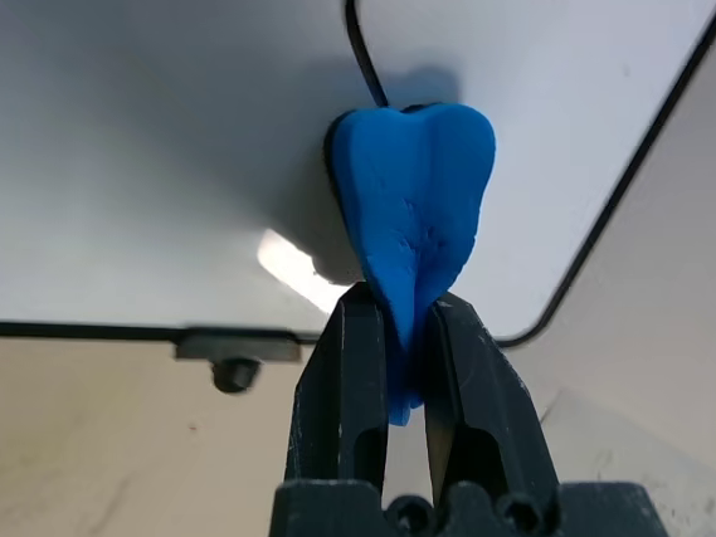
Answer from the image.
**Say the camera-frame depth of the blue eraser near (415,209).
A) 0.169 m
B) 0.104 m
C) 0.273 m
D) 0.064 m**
B) 0.104 m

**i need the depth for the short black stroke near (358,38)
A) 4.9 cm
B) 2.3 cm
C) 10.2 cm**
C) 10.2 cm

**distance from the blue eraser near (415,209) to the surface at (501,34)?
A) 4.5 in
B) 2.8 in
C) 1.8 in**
C) 1.8 in

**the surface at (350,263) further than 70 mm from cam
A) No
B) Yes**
B) Yes

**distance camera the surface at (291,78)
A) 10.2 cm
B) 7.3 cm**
A) 10.2 cm

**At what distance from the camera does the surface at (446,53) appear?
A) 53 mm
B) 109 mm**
B) 109 mm

